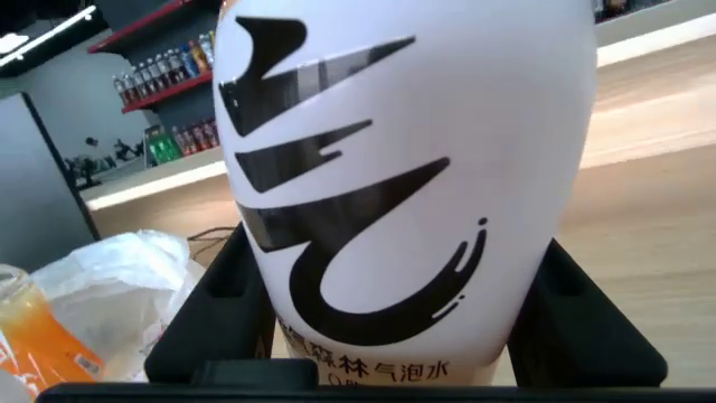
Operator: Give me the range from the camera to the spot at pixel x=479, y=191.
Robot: 0.059 m
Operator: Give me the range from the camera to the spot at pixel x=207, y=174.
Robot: 0.552 m
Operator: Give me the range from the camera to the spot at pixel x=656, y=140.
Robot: 0.444 m
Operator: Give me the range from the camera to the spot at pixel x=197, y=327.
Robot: 0.073 m
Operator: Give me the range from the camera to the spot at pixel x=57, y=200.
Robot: 0.631 m
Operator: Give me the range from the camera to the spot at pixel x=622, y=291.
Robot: 0.313 m
